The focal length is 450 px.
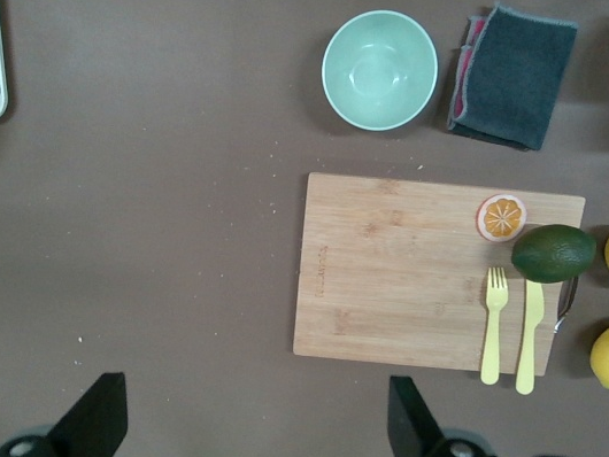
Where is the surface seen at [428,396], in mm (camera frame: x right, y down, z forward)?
(166, 226, 602)

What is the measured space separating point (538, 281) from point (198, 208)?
0.41 meters

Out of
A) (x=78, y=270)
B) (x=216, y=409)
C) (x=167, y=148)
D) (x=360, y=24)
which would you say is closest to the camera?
(x=360, y=24)

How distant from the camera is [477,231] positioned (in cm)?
53.6

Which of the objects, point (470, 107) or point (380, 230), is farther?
point (380, 230)

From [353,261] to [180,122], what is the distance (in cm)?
26.7

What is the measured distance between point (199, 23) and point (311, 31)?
12.9cm

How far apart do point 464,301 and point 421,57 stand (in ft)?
0.97

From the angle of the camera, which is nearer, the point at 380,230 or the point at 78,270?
the point at 380,230

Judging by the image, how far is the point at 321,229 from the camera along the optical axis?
539 millimetres

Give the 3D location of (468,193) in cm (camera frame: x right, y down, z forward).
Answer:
(19.2, -4.1, 52.6)

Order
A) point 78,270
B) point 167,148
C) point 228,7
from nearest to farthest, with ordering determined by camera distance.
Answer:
point 228,7 < point 167,148 < point 78,270

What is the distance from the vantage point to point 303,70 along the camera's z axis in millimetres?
510

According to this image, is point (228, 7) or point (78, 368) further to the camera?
point (78, 368)

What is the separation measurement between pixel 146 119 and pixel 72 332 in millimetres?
307

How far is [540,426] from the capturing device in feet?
2.00

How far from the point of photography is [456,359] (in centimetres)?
57.7

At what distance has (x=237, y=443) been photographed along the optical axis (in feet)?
2.06

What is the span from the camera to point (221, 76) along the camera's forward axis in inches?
20.22

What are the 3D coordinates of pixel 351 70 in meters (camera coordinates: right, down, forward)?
(0.052, -0.176, 0.494)

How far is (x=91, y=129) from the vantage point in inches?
20.88

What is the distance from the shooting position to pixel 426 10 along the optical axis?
1.619 feet

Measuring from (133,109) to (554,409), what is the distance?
0.67 metres
